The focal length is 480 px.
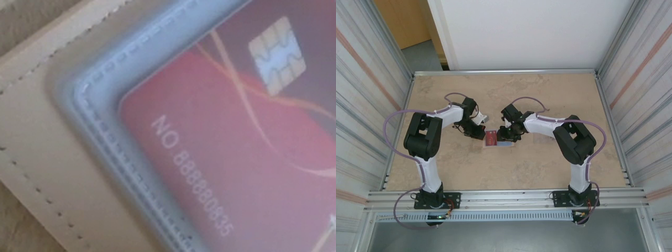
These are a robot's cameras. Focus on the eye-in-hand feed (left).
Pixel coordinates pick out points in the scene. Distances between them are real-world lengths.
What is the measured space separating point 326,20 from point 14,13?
2.00 inches

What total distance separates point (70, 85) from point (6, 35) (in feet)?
0.038

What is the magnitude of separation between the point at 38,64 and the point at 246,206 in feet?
0.143

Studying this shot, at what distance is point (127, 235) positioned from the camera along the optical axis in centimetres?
8.2

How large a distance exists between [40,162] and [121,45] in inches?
0.83

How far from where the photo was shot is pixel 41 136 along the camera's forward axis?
7.0cm

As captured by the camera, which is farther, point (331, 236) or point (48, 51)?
point (331, 236)

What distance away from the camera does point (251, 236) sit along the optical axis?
3.48 inches

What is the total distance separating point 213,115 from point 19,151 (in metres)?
0.030

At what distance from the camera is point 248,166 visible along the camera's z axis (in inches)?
3.27

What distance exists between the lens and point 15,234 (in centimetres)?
7.8

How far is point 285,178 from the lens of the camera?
0.088 m

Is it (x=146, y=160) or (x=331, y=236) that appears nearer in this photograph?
(x=146, y=160)

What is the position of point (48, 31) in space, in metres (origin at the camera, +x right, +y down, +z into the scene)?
(-0.017, -0.013, 0.067)

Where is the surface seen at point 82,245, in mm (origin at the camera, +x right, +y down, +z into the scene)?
(-14, 20, 80)

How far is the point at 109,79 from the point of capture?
6.9cm

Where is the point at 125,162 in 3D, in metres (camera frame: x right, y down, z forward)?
(-0.007, 0.006, 0.074)

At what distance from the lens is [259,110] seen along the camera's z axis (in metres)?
0.081

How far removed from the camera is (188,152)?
0.077 meters

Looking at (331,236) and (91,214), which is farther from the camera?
(331,236)
